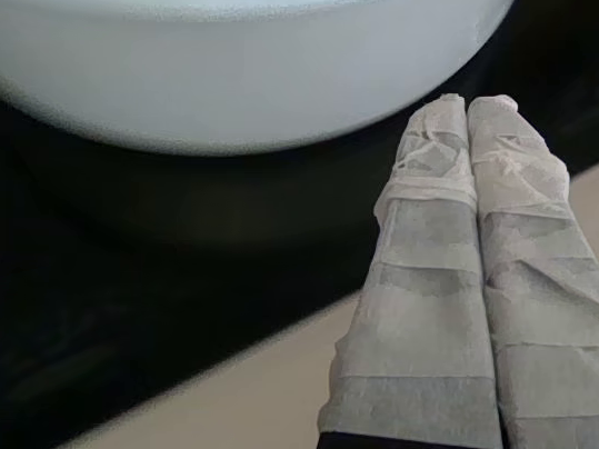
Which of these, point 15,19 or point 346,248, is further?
point 346,248

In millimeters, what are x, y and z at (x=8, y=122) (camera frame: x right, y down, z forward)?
(-131, -47, 348)

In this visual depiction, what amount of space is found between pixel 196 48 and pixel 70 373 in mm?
140

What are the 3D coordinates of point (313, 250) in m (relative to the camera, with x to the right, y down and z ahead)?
(0.008, 0.011, 0.327)

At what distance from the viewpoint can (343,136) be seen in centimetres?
34.7

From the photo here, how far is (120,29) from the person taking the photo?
24.9 centimetres

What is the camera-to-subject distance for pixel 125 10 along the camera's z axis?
0.223 meters

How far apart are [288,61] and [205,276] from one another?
10.3cm

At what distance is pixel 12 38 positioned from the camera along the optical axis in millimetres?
278

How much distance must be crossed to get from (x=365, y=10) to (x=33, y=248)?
17.4cm

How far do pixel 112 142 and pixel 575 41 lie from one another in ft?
0.803

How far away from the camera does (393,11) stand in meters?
0.272

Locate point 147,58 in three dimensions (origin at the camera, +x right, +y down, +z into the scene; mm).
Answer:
(-53, -60, 266)

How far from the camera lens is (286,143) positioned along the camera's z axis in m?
0.333

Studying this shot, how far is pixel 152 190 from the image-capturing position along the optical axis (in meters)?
0.339

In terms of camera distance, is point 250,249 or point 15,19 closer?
point 15,19

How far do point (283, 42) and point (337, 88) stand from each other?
0.043 m

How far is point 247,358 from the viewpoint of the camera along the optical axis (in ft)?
1.012

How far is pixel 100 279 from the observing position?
324 mm

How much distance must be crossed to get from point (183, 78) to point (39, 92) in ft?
0.240

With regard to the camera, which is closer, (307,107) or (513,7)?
(307,107)
